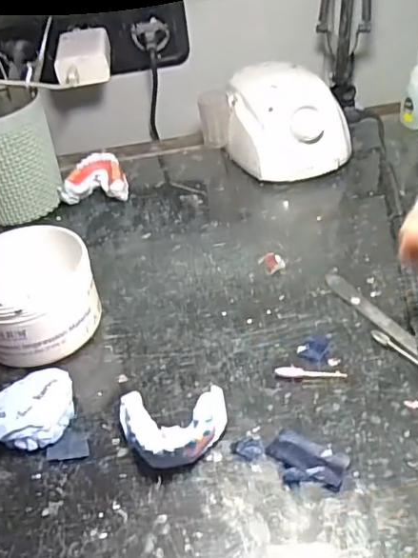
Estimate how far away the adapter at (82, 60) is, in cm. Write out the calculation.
Endpoints: (82, 29), (82, 86)
Actual size ~ 5.9 cm
Size in pixels = 86 - 29 = 57 px
Focal length ~ 550 px
Distance from the camera = focal length * actual size / size in pixels = 550 * 5.9 / 57 = 56.9 cm
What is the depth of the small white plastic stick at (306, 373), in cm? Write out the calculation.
Endpoints: (274, 373), (346, 373)
Actual size ~ 4.7 cm
Size in pixels = 346 - 274 = 72 px
Distance from the camera = focal length * actual size / size in pixels = 550 * 4.7 / 72 = 35.9 cm
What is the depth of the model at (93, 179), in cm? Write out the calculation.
Endpoints: (58, 189), (129, 189)
Actual size ~ 7.2 cm
Size in pixels = 129 - 58 = 71 px
Distance from the camera = focal length * actual size / size in pixels = 550 * 7.2 / 71 = 55.8 cm
